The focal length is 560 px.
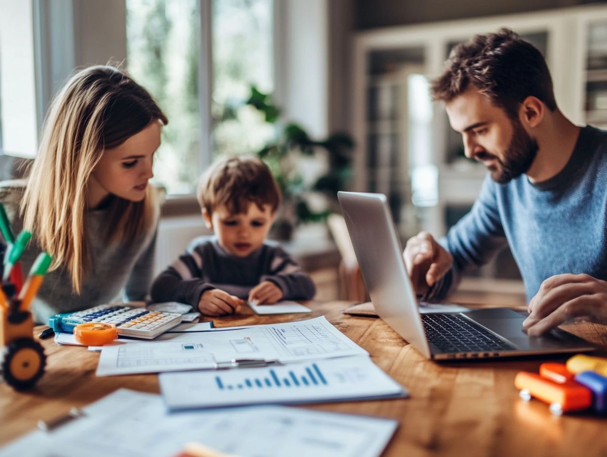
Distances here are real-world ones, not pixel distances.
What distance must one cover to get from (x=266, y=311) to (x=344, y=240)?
4.95 ft

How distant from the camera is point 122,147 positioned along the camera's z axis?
1.26 m

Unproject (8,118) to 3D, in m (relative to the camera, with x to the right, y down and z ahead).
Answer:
(-1.06, -0.39, 1.99)

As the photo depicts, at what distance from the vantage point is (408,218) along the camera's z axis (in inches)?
170

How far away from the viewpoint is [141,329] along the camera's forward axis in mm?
994

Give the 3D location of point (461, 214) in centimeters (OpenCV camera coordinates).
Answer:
(117, -10, 410)

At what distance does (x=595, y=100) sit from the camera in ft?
11.9

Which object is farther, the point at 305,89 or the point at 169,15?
the point at 305,89

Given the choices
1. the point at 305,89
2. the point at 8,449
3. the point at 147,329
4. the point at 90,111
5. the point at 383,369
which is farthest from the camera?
the point at 305,89

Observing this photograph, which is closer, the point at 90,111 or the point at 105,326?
the point at 105,326

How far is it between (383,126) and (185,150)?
1819 mm

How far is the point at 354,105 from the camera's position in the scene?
4.44 meters

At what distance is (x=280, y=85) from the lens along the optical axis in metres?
4.09

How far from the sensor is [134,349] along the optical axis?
923mm

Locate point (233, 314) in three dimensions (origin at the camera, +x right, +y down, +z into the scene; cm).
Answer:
(-15, 19, 123)

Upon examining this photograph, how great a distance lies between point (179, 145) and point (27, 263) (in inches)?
77.6

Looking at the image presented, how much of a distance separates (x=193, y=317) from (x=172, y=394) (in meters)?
0.45

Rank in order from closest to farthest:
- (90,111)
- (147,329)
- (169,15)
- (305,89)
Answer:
(147,329), (90,111), (169,15), (305,89)

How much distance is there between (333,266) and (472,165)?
132 cm

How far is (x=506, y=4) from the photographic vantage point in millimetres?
4117

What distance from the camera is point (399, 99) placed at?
4273 millimetres

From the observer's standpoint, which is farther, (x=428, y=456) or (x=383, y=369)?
(x=383, y=369)

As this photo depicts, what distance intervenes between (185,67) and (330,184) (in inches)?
42.7
